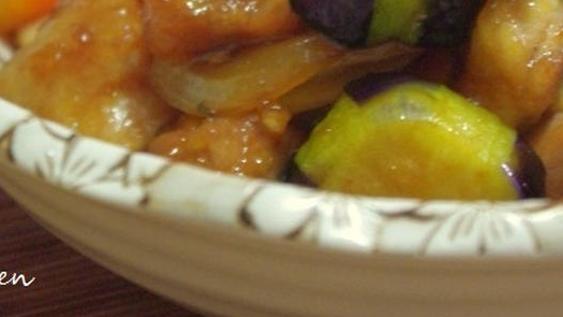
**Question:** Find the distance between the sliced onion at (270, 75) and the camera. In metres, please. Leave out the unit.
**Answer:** 0.300

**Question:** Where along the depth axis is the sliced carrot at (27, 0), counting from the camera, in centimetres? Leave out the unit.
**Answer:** 37.5

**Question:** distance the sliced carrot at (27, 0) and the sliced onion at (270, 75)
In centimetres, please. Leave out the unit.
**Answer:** 9.8

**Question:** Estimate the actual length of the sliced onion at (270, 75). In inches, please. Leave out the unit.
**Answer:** 2.0

